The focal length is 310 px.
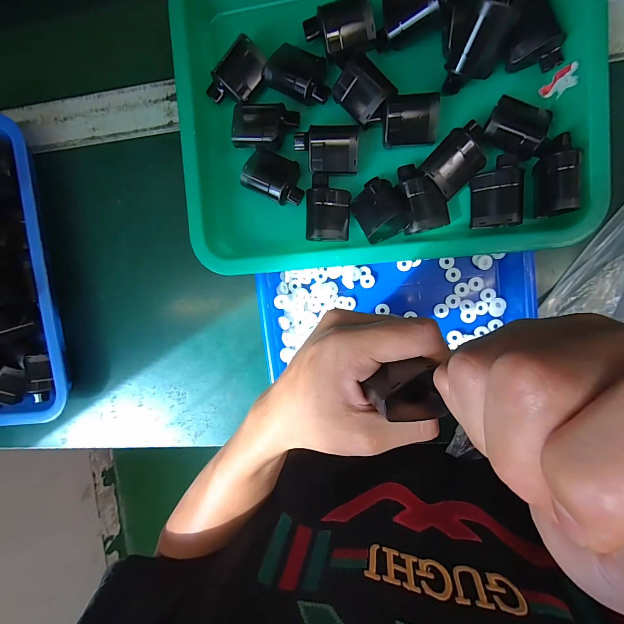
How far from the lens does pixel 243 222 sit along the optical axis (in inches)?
11.41

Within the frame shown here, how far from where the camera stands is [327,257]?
0.31 meters

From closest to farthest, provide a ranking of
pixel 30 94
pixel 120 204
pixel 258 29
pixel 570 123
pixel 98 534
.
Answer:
1. pixel 570 123
2. pixel 258 29
3. pixel 120 204
4. pixel 30 94
5. pixel 98 534

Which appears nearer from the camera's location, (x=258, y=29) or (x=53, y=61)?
(x=258, y=29)

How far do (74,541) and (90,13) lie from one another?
1729 millimetres

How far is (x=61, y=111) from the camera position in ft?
1.15

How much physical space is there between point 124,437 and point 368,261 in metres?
0.34

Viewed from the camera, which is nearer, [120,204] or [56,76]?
[120,204]

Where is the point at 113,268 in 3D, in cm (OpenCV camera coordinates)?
(-22.6, -5.0, 35.7)

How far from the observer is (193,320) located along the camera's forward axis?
13.77 inches

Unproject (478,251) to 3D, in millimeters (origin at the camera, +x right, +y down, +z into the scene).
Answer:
(147, -53, 276)

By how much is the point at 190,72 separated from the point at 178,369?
0.946 ft

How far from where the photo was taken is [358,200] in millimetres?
266

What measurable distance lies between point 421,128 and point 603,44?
0.13m

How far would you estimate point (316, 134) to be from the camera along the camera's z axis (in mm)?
258

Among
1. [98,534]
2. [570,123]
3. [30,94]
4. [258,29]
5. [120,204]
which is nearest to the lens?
[570,123]

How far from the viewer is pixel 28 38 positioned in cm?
88.2

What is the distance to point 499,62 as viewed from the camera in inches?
9.93

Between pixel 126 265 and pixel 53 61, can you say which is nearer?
pixel 126 265

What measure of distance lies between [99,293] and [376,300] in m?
0.32

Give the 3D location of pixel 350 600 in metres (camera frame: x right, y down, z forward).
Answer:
(0.022, 0.168, 0.182)

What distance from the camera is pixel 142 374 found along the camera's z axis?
36.1 cm

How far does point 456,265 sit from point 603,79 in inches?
6.28
